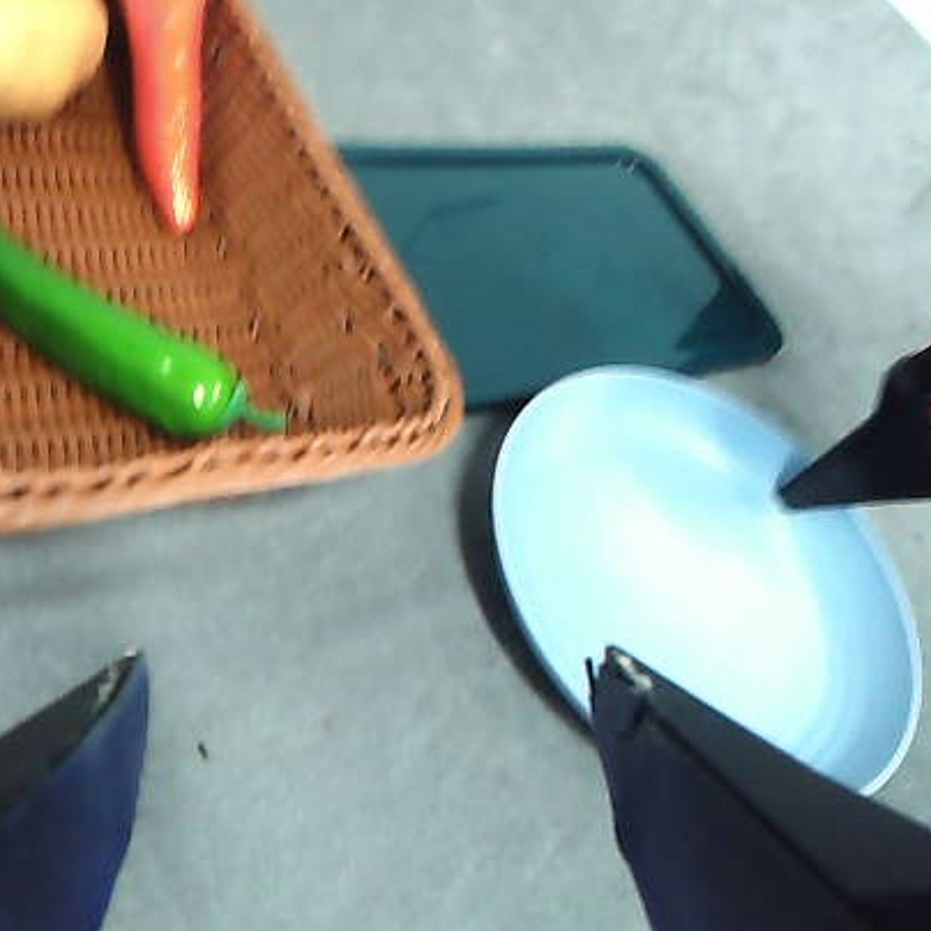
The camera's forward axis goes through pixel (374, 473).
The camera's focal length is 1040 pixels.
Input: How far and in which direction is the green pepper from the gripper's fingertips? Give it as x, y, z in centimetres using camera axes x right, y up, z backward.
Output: (-8.2, 6.8, -22.1)
